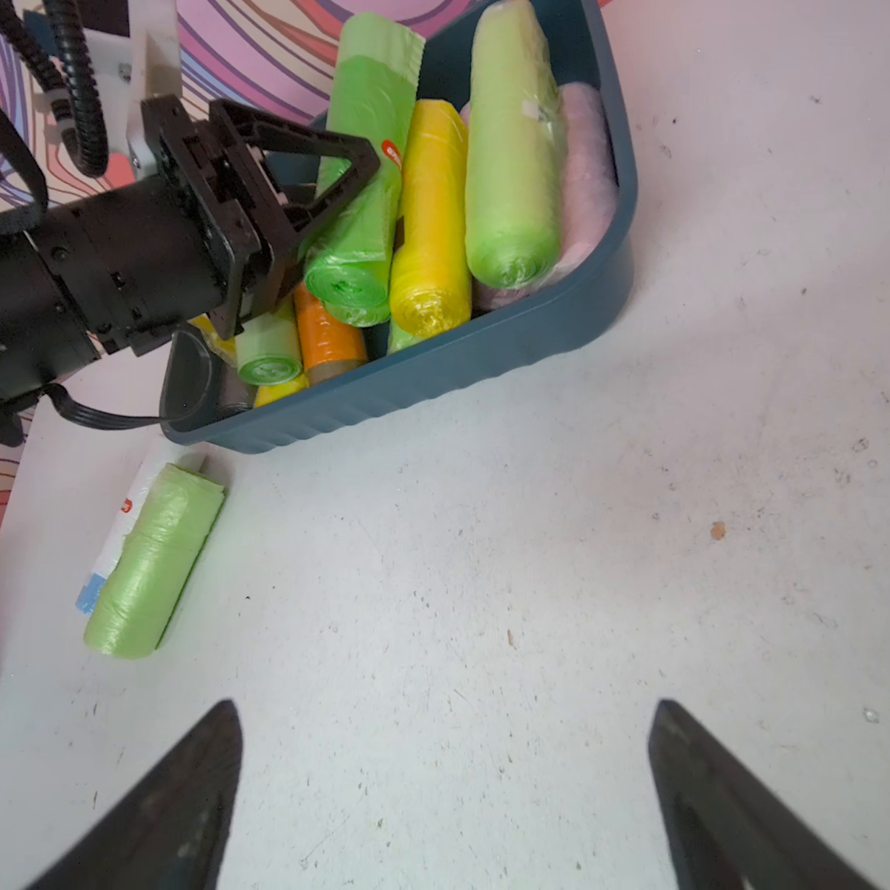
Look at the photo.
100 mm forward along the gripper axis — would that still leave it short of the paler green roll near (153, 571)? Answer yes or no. Yes
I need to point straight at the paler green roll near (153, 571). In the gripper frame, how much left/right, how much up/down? The gripper should go 8.8 in left and 6.4 in down.
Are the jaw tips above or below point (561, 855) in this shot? The jaw tips appear above point (561, 855) in the shot.
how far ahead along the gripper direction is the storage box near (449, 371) The storage box near (449, 371): 8.2 in.
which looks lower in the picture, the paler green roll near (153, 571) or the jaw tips In the picture, the jaw tips appear lower than the paler green roll near (153, 571).
